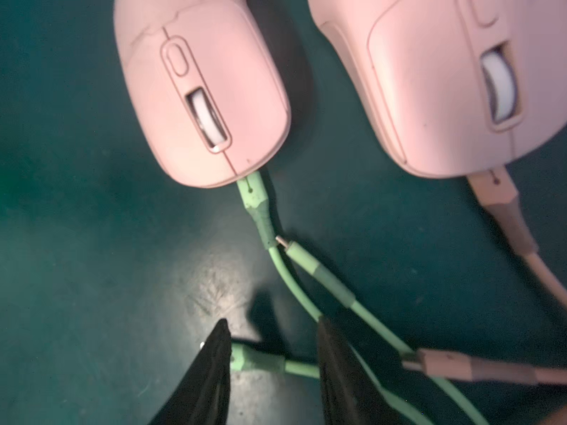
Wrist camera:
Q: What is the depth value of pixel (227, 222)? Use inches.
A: roughly 4.5 in
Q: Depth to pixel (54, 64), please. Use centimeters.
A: roughly 13.0 cm
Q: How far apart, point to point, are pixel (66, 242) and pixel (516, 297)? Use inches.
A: roughly 8.4 in
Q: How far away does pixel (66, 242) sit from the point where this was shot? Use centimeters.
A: roughly 12.9 cm
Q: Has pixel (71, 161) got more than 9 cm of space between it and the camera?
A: yes
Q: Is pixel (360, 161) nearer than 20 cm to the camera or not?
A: yes
